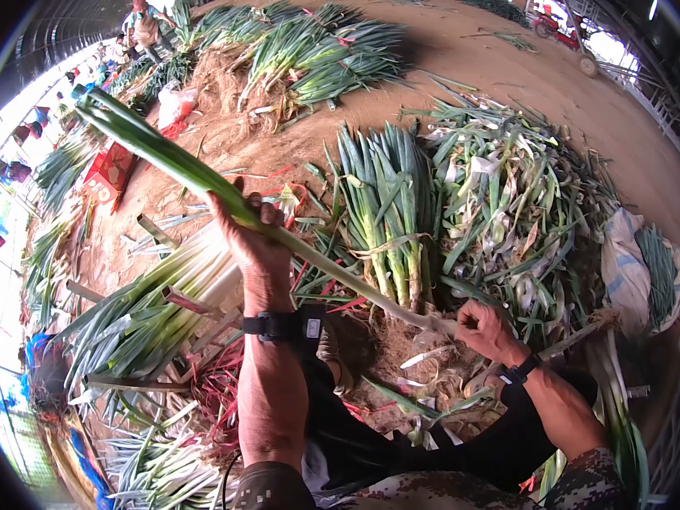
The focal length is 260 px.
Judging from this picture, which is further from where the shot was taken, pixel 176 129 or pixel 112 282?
pixel 176 129

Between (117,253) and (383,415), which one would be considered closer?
(383,415)

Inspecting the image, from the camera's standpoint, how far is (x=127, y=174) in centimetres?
131.6

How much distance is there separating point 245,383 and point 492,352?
35.7 centimetres

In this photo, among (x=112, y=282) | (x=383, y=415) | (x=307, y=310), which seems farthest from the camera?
(x=112, y=282)

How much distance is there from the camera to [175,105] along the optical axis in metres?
1.40

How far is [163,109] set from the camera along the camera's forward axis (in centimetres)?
143.5

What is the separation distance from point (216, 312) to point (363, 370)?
1.605ft

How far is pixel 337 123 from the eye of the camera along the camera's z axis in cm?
121.0

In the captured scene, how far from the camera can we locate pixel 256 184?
1117mm

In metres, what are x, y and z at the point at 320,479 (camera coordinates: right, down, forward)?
(-0.038, 0.365, 0.306)

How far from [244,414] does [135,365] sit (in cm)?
52.7

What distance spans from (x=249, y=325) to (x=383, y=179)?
29.57 inches

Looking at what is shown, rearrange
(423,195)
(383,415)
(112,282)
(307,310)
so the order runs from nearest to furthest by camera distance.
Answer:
(307,310)
(383,415)
(423,195)
(112,282)

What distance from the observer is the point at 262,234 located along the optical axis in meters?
0.34

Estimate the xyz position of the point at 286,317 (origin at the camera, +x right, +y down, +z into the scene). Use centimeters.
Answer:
(-6.5, 7.5, 30.4)

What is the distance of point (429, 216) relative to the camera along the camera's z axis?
0.86 m

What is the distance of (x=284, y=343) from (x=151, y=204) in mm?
1386

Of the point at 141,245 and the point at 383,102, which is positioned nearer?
the point at 141,245

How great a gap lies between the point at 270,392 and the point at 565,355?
612 millimetres

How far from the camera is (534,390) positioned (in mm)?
271

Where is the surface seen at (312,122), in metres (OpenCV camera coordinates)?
(-0.155, -0.714, 1.277)

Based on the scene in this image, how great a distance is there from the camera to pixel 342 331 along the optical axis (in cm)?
86.1
